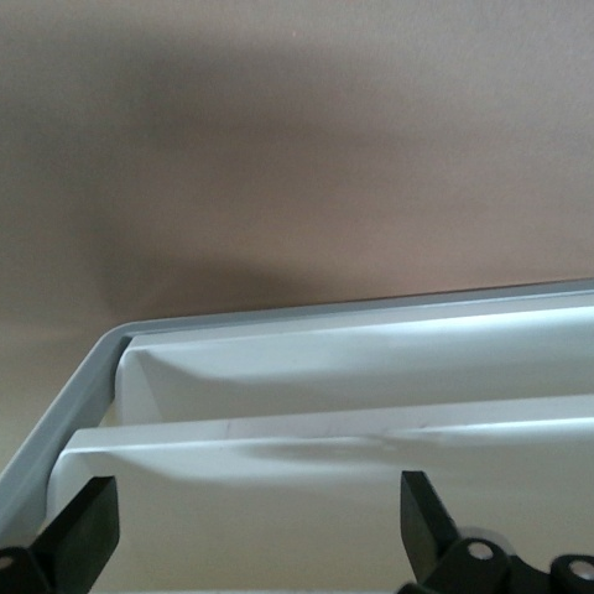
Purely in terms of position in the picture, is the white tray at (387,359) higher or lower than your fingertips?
Higher
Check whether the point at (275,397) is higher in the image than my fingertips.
Yes
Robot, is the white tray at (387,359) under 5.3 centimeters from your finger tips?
No
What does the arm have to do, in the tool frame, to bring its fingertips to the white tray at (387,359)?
Right by 5.7 centimeters / up by 2.8 centimeters / forward by 7.3 centimeters
